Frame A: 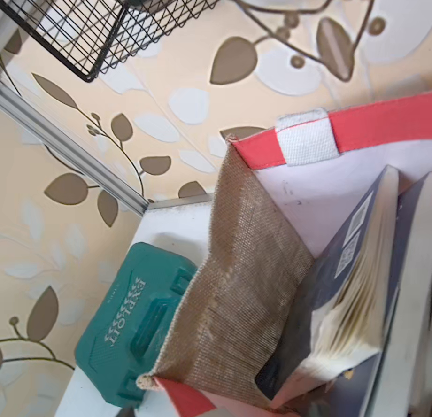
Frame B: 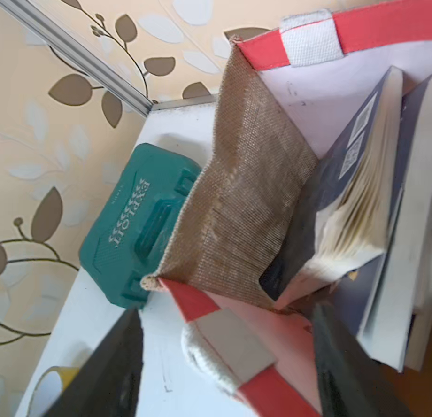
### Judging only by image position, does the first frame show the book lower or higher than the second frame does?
Lower

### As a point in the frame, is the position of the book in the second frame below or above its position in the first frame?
Above

